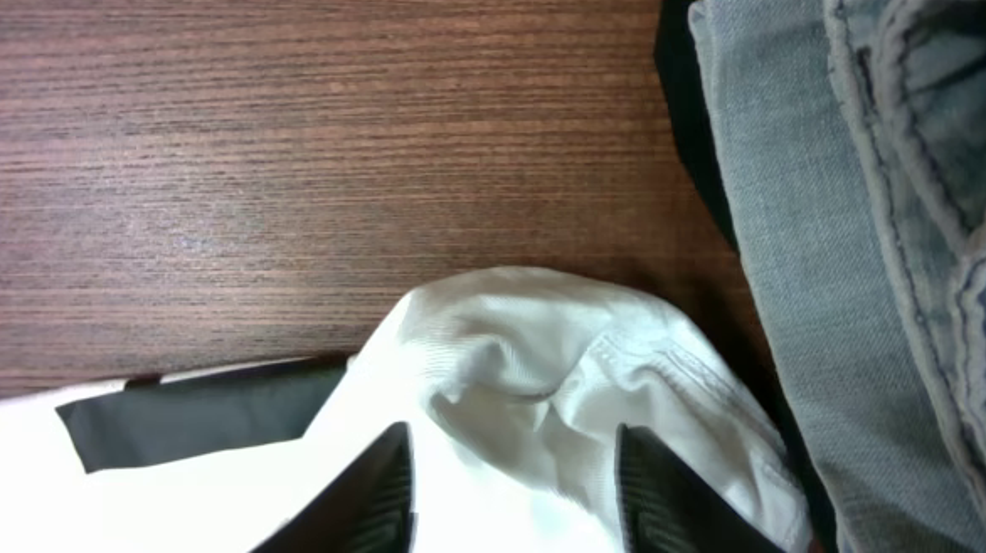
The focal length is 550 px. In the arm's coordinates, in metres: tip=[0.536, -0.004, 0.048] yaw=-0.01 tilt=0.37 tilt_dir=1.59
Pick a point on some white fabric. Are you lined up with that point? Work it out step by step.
White fabric: at (520, 357)
Spot straight below the gripper: (529, 391)
Error right in the image ~ -0.002 m
Error up in the image ~ 0.008 m
Image right, in the arm's axes = (cos(yaw), sin(yaw)) = (cos(-0.01), sin(-0.01)) = (1.000, -0.010)
Image up, in the arm's axes = (-sin(yaw), cos(yaw)) = (0.010, 1.000)
Move = error right * image right + error up * image up = -0.002 * (1.000, -0.010) + 0.008 * (0.010, 1.000) = (-0.002, 0.008) m
Goal = tip + move = (0.536, -0.004) + (-0.002, 0.008) = (0.534, 0.004) m
Distance to move = sqrt((-0.002)**2 + 0.008**2) = 0.008 m
Lined up (within 0.02 m)? 0.008 < 0.02, so yes
